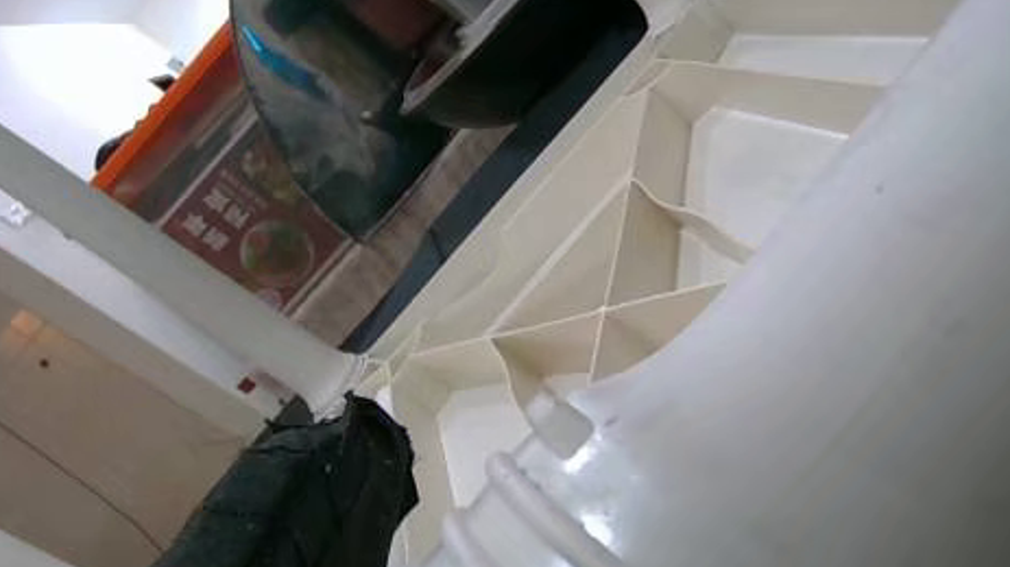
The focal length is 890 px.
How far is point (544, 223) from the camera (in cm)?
52.6
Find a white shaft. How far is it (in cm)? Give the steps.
Location: (236, 317)
Endpoints: (113, 267), (143, 222)
Span in the image = sqrt((143 - 113)^2 + (267 - 222)^2) = 54 px
Real span: about 3.2 cm
Depth = focal length * real span / span in the image = 890 * 3.2 / 54 = 52.7 cm
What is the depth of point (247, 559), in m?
0.062
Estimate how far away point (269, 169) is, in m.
1.010
